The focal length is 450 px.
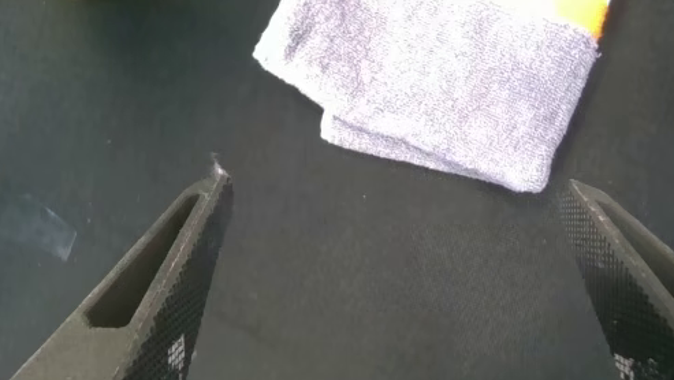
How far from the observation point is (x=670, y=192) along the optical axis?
25.8cm

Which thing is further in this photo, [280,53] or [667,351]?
[280,53]

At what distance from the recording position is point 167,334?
0.09 metres

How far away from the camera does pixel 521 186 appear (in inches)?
9.44

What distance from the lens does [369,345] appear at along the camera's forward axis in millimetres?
292

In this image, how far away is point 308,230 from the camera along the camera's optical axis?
11.80 inches

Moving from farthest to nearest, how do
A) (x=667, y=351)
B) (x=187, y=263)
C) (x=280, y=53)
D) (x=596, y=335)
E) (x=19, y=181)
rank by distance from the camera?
(x=19, y=181) → (x=596, y=335) → (x=280, y=53) → (x=187, y=263) → (x=667, y=351)

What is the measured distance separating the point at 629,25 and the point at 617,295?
24.1cm

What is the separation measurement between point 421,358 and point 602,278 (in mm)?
211

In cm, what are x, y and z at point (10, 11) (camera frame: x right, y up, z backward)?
(-23.6, 12.9, -34.1)

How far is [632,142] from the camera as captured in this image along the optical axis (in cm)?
26.2

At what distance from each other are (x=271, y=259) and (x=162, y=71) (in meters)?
0.15

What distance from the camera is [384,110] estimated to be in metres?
0.24

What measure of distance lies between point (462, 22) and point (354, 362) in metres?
0.22

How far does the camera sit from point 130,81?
1.060 feet

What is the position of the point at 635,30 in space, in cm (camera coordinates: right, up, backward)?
(18.1, 9.7, -26.1)

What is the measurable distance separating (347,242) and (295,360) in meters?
0.09

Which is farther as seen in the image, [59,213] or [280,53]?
[59,213]

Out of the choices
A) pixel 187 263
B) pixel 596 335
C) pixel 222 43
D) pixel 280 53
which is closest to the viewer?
pixel 187 263

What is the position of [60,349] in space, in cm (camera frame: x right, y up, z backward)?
(-4.8, -2.8, -7.8)

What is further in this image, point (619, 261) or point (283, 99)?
point (283, 99)

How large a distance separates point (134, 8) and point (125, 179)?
0.392 ft

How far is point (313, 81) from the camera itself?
9.64 inches
